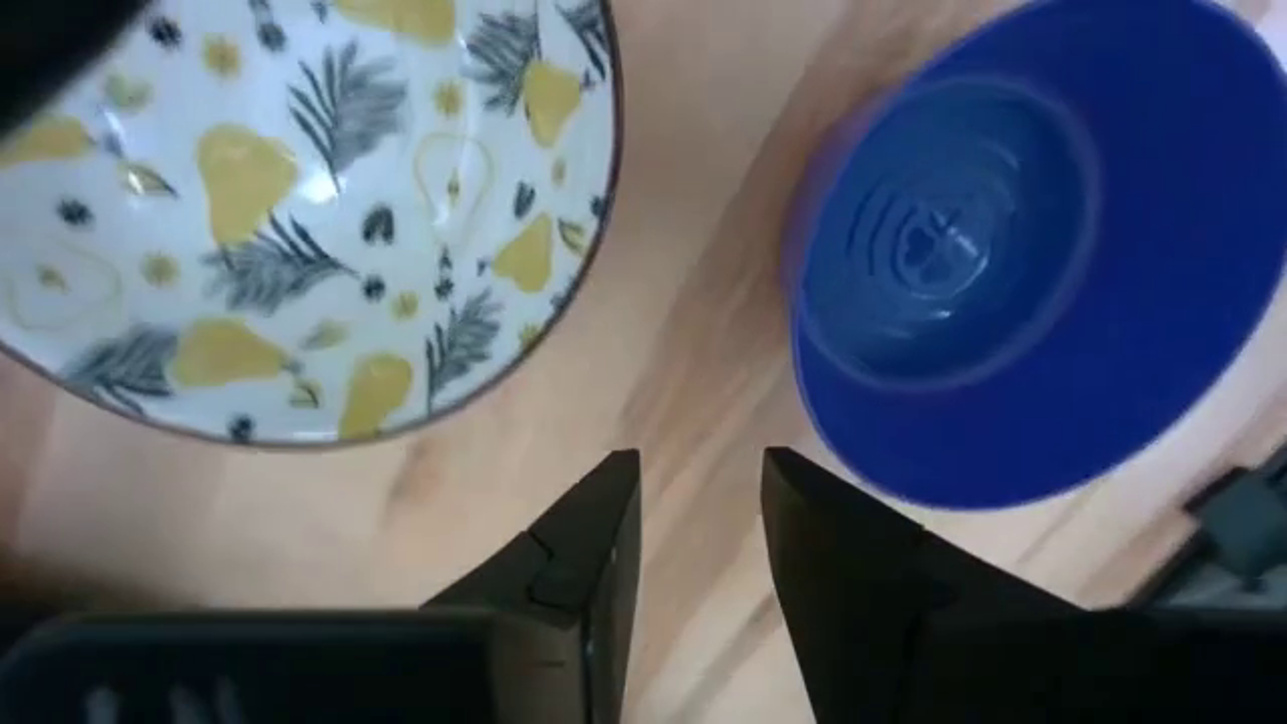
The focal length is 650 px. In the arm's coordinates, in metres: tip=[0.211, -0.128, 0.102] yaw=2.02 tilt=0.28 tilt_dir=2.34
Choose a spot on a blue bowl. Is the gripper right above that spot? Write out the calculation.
Blue bowl: pixel (1038, 232)
Where the gripper would land: (608, 363)
Offset right in the image ≈ 0.125 m
Offset up in the image ≈ 0.035 m
Image right, in the arm's axes = (cos(yaw), sin(yaw)) = (cos(2.02), sin(2.02)) = (-0.434, 0.901)
Image up, in the arm's axes = (-sin(yaw), cos(yaw)) = (-0.901, -0.434)
Move = offset right × image right + offset up × image up = 0.125 × (-0.434, 0.901) + 0.035 × (-0.901, -0.434) = (-0.086, 0.097) m
Goal = tip + move = (0.211, -0.128) + (-0.086, 0.097) = (0.125, -0.031) m
Distance to move = √((-0.086)² + 0.097²) = 0.130 m
Lined up (within 0.02 m)? 0.130 ≥ 0.02, so no
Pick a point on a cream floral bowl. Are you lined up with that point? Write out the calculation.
Cream floral bowl: pixel (306, 192)
Where the gripper would land: (608, 363)
Offset right in the image ≈ -0.071 m
Offset up in the image ≈ 0.048 m
Image right, in the arm's axes = (cos(yaw), sin(yaw)) = (cos(2.02), sin(2.02)) = (-0.434, 0.901)
Image up, in the arm's axes = (-sin(yaw), cos(yaw)) = (-0.901, -0.434)
Move = offset right × image right + offset up × image up = -0.071 × (-0.434, 0.901) + 0.048 × (-0.901, -0.434) = (-0.012, -0.085) m
Goal = tip + move = (0.211, -0.128) + (-0.012, -0.085) = (0.199, -0.213) m
Distance to move = √((-0.012)² + (-0.085)²) = 0.086 m
Lined up (within 0.02 m)? 0.086 ≥ 0.02, so no
